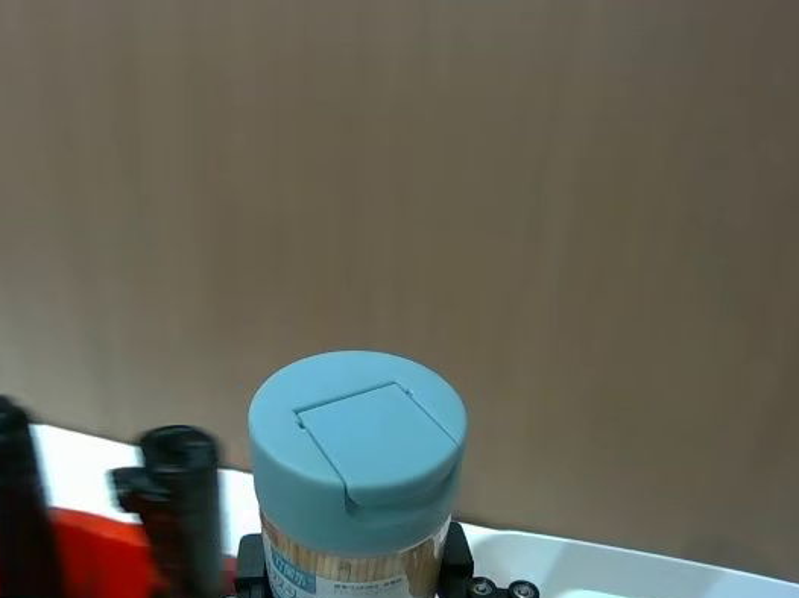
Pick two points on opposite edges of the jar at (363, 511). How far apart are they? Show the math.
Actual size ≈ 3.9 cm
Edge pixels: (261, 517), (450, 506)
Size in pixels = √((450 - 261)² + (517 - 506)²) = 189 px
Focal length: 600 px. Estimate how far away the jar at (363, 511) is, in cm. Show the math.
Distance from the camera = focal length × actual size / size in pixels = 600 × 3.9 / 189 = 12.4 cm
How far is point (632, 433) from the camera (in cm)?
42.2
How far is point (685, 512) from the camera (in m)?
0.436
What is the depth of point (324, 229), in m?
0.425
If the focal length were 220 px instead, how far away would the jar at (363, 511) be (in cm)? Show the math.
Distance from the camera = focal length × actual size / size in pixels = 220 × 3.9 / 189 = 4.5 cm
